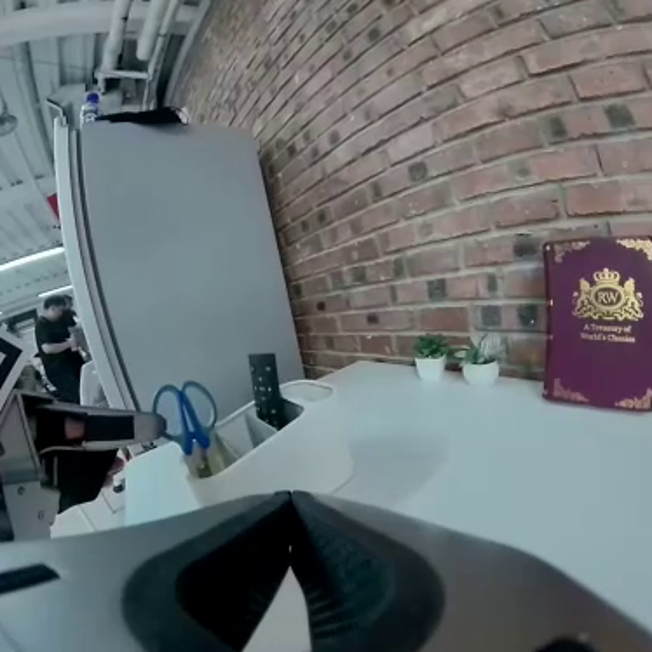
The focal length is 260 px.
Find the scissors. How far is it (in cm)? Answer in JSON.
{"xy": [192, 431], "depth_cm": 25.5}
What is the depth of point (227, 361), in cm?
69.8
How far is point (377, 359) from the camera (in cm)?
67.5
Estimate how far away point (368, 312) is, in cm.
65.2
